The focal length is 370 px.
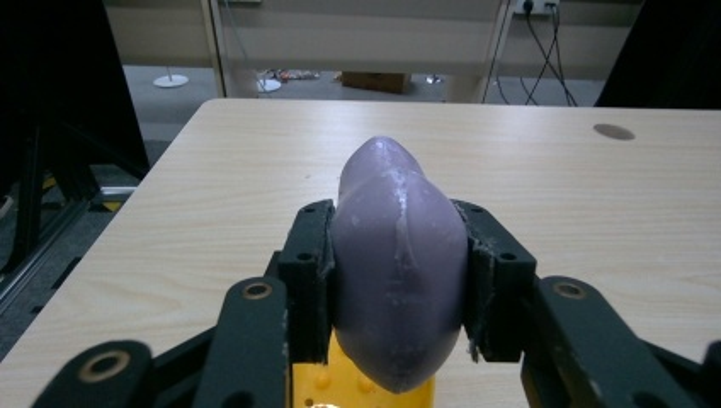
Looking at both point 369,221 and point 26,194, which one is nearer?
point 369,221

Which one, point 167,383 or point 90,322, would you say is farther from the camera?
point 90,322

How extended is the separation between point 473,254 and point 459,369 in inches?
6.21

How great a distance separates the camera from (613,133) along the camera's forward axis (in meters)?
0.493

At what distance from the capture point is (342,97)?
251.7 cm

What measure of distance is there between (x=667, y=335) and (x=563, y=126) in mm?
337

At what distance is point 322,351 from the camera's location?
78 millimetres

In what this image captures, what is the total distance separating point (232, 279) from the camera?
257mm

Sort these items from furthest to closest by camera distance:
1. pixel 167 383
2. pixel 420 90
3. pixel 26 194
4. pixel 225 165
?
pixel 420 90, pixel 26 194, pixel 225 165, pixel 167 383

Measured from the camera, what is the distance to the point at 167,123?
2.171m

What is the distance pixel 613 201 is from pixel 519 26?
5.231ft

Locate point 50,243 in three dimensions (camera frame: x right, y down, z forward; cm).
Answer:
(-97.1, 12.4, 114.5)

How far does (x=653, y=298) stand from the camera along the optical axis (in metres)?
0.260

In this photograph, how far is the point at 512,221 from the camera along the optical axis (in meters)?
0.325

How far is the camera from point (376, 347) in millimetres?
76

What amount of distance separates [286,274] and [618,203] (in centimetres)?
38.7

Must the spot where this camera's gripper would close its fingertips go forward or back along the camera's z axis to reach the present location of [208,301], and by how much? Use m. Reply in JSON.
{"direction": "forward", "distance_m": 0.127}

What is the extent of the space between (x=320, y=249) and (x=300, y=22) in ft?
6.090

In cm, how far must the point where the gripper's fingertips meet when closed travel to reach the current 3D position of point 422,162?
30.1

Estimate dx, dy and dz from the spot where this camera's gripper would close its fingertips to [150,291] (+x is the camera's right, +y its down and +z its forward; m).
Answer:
(-0.150, 0.051, 0.132)

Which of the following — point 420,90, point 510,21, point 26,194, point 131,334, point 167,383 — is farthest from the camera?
point 420,90

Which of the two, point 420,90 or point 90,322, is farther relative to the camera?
point 420,90

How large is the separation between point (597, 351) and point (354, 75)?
2760 mm

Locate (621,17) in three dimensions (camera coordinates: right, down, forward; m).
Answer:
(1.151, -0.823, 1.613)

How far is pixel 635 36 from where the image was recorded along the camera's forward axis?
4.281 ft

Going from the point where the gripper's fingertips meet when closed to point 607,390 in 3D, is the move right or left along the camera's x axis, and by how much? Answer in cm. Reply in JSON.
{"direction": "right", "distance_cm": 2.2}

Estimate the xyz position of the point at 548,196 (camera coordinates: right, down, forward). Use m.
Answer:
(0.184, -0.008, 0.361)
